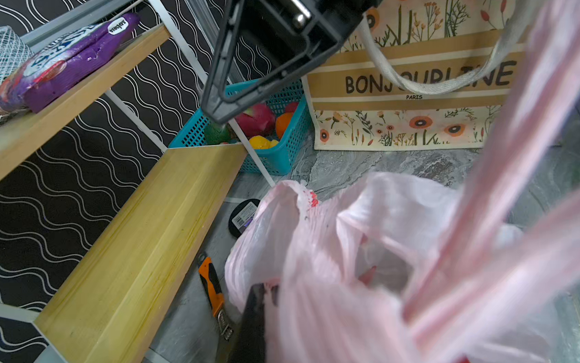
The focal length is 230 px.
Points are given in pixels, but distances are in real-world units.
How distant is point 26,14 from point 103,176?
28.4 cm

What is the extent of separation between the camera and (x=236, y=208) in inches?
18.48

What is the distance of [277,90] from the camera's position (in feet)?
0.431

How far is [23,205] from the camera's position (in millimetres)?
353

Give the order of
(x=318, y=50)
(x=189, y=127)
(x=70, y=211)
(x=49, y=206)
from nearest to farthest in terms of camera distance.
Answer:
(x=318, y=50) < (x=49, y=206) < (x=70, y=211) < (x=189, y=127)

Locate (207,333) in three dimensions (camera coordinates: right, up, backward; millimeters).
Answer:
(-130, -220, -361)

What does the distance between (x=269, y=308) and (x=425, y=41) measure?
1.220ft

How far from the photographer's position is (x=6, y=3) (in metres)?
0.312

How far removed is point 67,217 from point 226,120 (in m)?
0.484

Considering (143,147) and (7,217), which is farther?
(143,147)

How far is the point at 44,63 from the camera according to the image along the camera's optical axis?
0.545 ft

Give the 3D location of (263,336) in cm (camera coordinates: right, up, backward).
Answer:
(-0.8, -4.2, -6.9)

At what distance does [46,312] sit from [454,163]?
0.612 metres

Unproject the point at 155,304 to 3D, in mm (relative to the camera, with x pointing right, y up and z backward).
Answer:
(-138, -116, -230)

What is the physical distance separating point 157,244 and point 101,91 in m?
0.180

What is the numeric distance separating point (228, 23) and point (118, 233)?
0.338 metres

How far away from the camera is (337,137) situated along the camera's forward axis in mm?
495

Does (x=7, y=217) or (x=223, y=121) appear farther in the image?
(x=7, y=217)

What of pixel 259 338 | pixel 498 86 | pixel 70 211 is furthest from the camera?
pixel 70 211

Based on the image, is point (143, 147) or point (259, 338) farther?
point (143, 147)

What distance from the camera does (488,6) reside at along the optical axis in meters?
0.274

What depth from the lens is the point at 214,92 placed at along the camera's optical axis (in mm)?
123

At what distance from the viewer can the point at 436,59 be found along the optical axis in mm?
325
